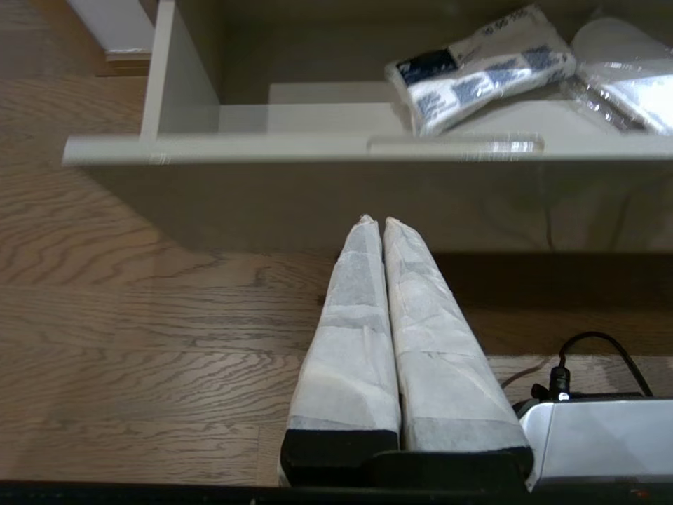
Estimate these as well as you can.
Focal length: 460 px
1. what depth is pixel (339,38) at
598 mm
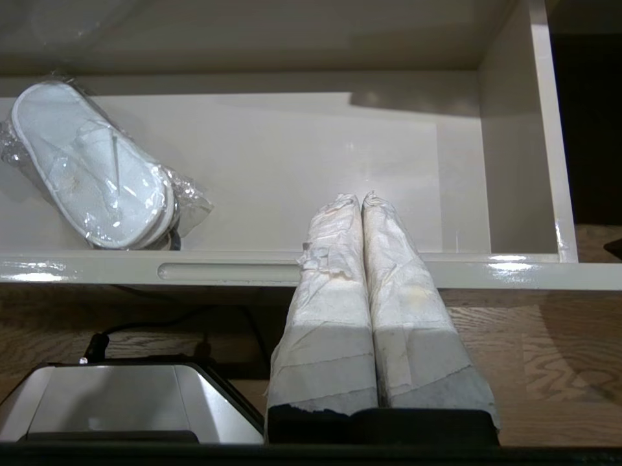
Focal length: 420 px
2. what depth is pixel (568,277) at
271 mm
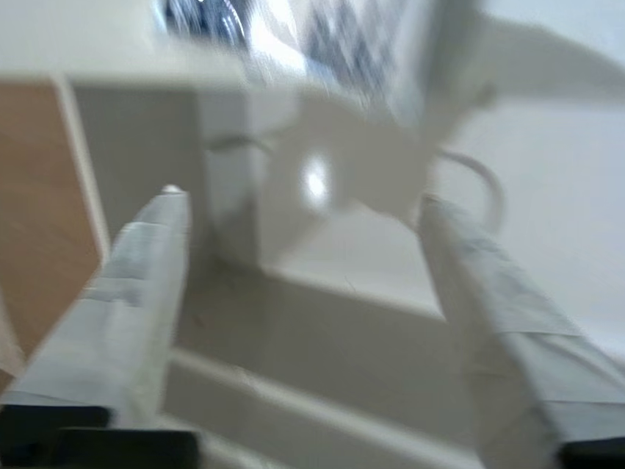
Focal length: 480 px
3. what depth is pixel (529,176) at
406 mm
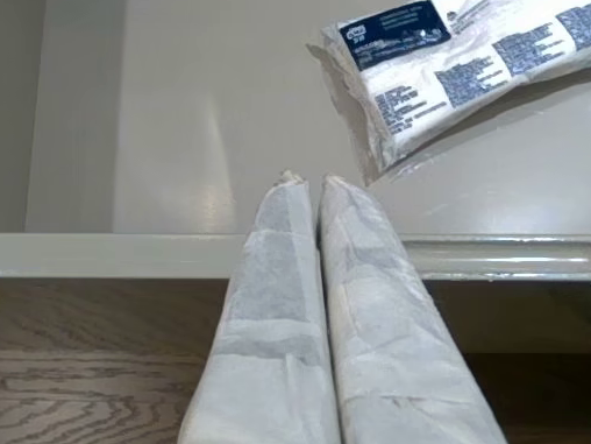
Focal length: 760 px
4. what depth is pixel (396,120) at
510 mm
